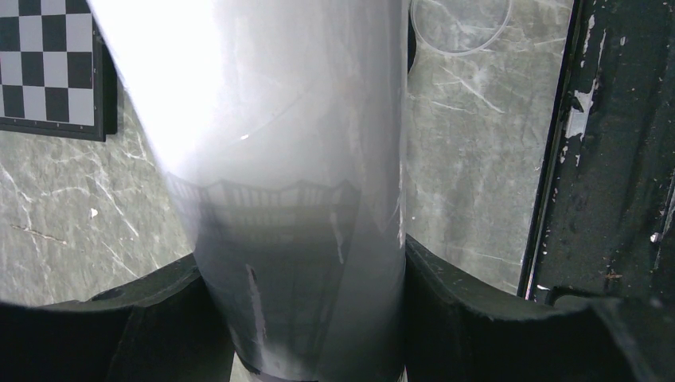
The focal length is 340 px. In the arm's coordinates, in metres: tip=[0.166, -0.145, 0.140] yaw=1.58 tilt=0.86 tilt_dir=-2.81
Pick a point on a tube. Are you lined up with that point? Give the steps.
Tube: at (263, 79)
Spot straight below the gripper: (387, 203)
Offset right in the picture ~ 0.023 m (measured parallel to the ground, though from here the point appears left of the landing spot)
Offset up in the picture ~ 0.044 m
Picture right, in the arm's axes = (cos(yaw), sin(yaw)) = (cos(1.58), sin(1.58)) = (-0.009, 1.000)
Picture up, in the arm's axes = (-sin(yaw), cos(yaw)) = (-1.000, -0.009)
Move = offset right * picture right + offset up * picture up = 0.023 * (-0.009, 1.000) + 0.044 * (-1.000, -0.009) = (-0.044, 0.023) m
Goal = tip + move = (0.166, -0.145) + (-0.044, 0.023) = (0.122, -0.122) m
Length of the move = sqrt((-0.044)**2 + 0.023**2) = 0.050 m
Lined up (within 0.02 m)? 0.050 >= 0.02, so no
